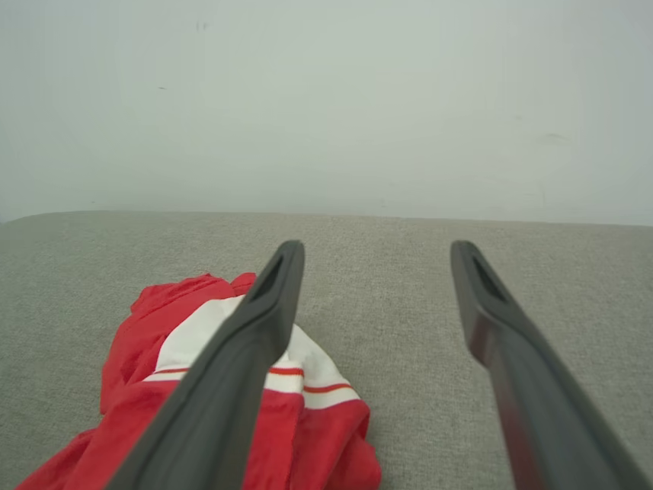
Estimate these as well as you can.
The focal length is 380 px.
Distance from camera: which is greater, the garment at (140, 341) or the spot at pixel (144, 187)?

The spot at pixel (144, 187).

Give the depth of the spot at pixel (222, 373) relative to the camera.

2.8 inches.

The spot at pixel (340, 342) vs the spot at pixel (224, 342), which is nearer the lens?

The spot at pixel (224, 342).

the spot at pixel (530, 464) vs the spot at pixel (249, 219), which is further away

The spot at pixel (249, 219).

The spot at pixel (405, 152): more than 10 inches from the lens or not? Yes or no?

Yes.

